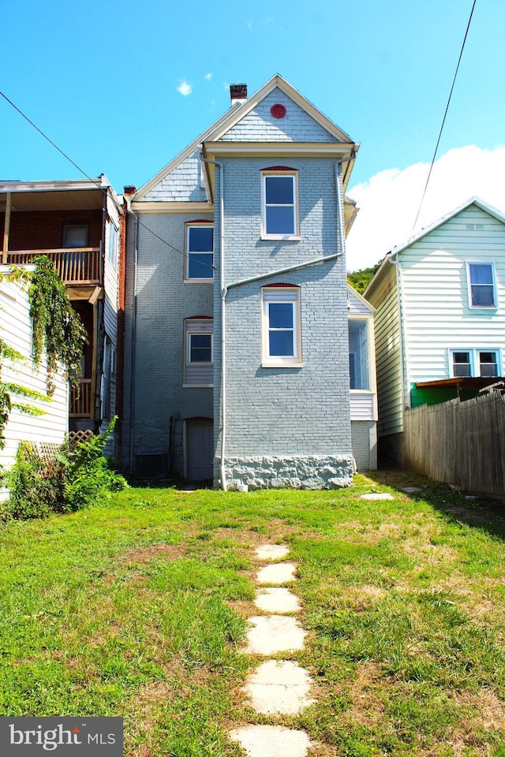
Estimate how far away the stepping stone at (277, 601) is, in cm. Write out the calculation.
Edges: (254, 601), (298, 601)
True size ≈ 38.8 cm
Size in pixels = 298 - 254 = 44 px
Focal length ≈ 600 px
Depth = focal length · true size / size in pixels = 600 · 38.8 / 44 = 529.1 cm
